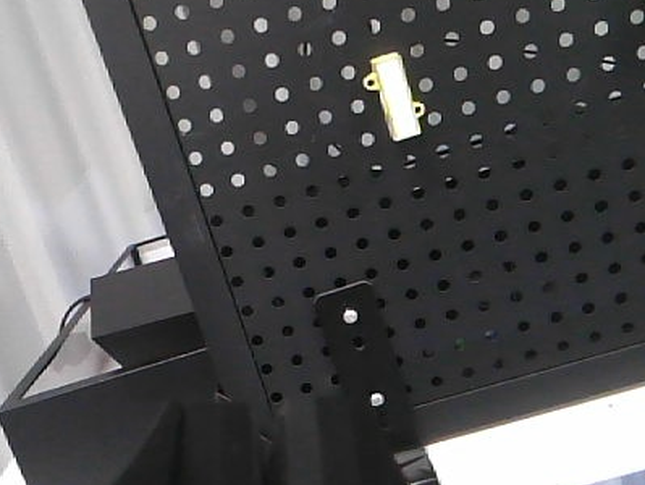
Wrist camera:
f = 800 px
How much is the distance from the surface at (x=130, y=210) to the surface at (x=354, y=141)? 86.7 cm or so.
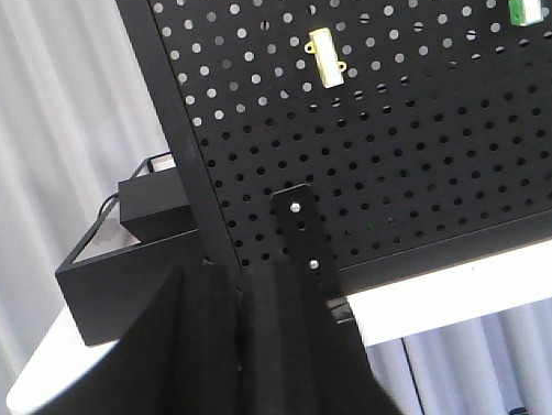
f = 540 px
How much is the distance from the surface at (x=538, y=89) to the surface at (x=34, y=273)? 113.4 cm or so.
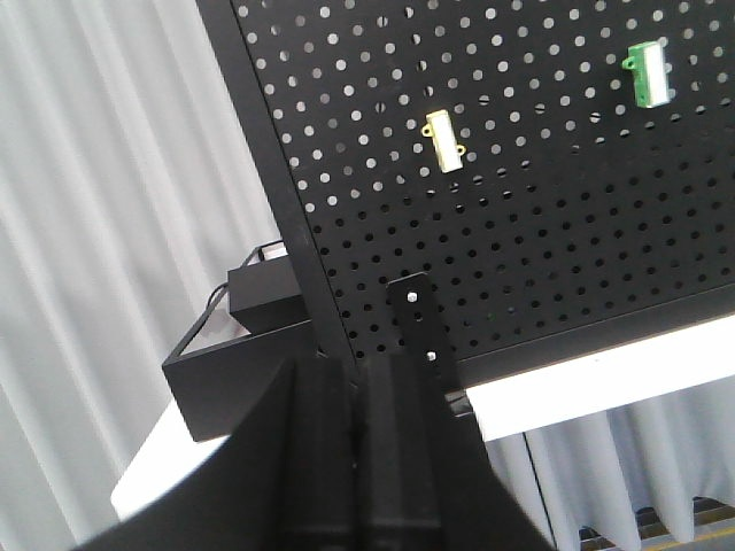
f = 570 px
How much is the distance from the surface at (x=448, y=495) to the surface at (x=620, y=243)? 35.2 cm or so.
